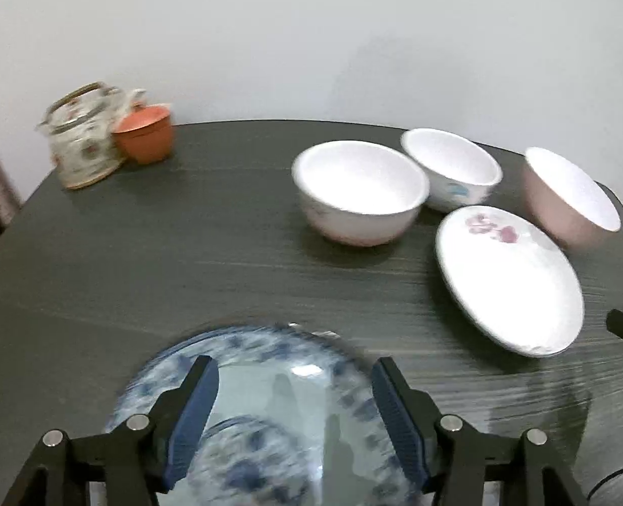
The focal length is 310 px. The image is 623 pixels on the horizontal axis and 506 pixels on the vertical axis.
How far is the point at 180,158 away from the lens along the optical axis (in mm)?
406

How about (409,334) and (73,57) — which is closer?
(409,334)

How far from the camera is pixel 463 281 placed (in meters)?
0.266

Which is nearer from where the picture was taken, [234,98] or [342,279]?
[342,279]

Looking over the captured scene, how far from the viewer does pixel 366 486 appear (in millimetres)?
149

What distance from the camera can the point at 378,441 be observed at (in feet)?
0.559

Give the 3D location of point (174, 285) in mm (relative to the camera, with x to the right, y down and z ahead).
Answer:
(-121, 28, 257)

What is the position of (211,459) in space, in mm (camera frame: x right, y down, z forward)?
(-61, 128, 155)

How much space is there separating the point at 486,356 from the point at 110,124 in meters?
0.534

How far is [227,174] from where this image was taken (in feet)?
1.235

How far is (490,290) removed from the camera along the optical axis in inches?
10.30

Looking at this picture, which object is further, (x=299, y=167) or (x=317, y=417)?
(x=299, y=167)

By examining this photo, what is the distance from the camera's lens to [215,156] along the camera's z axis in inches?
16.03

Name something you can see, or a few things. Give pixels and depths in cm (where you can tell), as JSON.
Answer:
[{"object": "blue-patterned plate", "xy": [269, 458], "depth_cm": 15.8}, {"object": "orange cup", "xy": [146, 130], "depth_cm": 34.8}, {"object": "floral glass pot", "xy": [82, 142]}]

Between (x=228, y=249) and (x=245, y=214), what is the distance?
0.052 meters

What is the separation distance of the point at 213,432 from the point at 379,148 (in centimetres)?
29.4

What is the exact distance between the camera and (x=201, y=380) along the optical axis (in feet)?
0.296

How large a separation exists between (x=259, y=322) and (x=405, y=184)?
7.35 inches
